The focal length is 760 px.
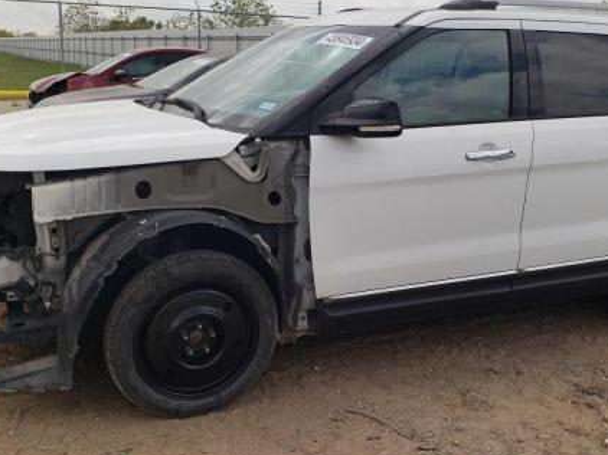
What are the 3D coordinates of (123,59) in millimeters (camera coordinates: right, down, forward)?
(-3095, -2884, 13229)

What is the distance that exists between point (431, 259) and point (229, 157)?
1.15 meters

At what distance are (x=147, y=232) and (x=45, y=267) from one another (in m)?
0.49

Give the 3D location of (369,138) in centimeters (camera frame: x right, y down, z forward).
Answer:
(31, -42, 356)

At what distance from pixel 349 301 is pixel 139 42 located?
24.4 m

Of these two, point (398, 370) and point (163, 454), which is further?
point (398, 370)

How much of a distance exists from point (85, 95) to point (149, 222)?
6549mm

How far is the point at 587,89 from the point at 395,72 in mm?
1212

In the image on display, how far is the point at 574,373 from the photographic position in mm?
4221

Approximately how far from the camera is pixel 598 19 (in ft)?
14.1

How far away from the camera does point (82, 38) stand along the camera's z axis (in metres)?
32.4

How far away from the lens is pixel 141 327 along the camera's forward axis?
3.43 meters

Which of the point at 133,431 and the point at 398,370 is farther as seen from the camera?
the point at 398,370

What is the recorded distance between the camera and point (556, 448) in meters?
3.43

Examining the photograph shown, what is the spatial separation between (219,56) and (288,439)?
7.37m

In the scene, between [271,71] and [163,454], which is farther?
[271,71]

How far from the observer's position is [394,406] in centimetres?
381

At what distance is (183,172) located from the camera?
341 cm

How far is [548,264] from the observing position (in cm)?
414

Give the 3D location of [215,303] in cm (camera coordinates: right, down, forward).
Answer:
(-40, 34, 350)

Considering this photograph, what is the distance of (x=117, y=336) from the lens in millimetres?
3380
